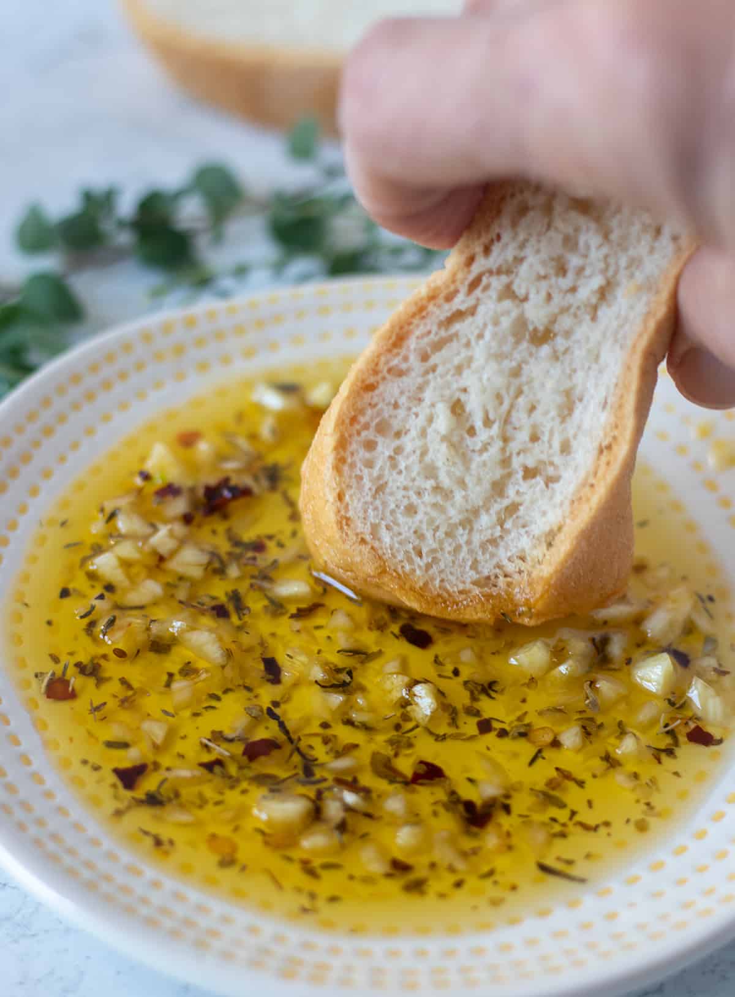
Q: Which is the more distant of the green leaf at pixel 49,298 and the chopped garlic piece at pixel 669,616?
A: green leaf
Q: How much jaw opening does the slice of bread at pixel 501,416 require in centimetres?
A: 4.5
